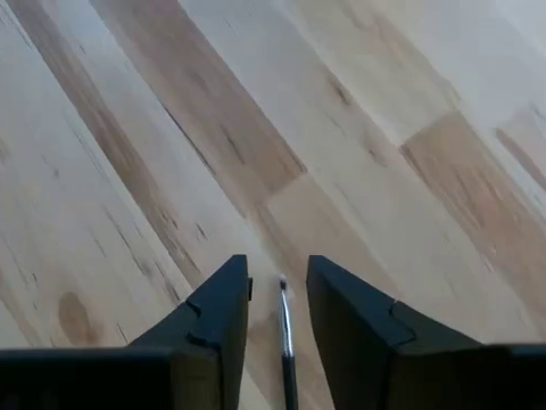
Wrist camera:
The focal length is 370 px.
**my fingertips and the thin stick at (286,343): how far apart?**
9.6 centimeters

